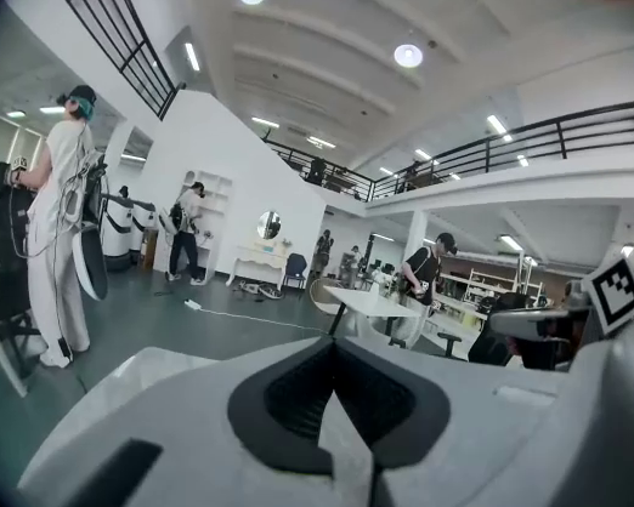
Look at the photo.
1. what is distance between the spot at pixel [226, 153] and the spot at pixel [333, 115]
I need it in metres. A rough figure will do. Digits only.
5.0
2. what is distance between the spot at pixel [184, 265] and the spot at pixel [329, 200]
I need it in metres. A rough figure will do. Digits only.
4.1
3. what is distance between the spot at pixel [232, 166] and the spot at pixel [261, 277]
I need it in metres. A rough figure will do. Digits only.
2.2
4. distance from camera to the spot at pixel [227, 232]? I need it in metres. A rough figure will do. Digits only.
3.3
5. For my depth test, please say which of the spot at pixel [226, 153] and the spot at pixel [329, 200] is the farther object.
spot at pixel [329, 200]
